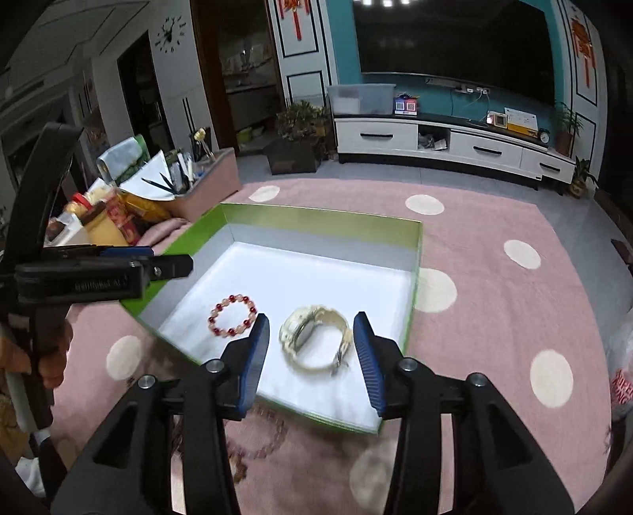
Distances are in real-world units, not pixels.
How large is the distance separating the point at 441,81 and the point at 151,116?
3.997 m

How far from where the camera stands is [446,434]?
0.446ft

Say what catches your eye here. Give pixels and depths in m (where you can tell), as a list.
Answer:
- beaded strand (260, 447)
- box (372, 297): 0.260 m
- cream watch (316, 342): 0.227 m

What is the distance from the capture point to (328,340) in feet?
0.747

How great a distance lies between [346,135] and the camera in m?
1.621

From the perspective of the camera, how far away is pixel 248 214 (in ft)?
1.060

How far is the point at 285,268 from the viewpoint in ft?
1.032

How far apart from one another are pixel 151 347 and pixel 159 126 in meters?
4.234

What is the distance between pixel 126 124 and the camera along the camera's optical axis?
2.411 m

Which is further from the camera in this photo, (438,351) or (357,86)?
(357,86)

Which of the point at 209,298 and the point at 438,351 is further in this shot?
the point at 209,298

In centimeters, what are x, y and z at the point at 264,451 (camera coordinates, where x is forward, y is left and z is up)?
(14.8, 3.9, -15.6)

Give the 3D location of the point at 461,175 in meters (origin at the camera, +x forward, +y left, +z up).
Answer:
(1.477, -1.092, 0.600)

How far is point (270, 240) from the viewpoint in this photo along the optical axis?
34.0 centimetres

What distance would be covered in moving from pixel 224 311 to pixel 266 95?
386.0cm

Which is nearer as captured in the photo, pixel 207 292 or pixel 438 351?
pixel 438 351

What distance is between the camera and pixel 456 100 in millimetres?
1361

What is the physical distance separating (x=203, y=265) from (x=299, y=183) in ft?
0.929
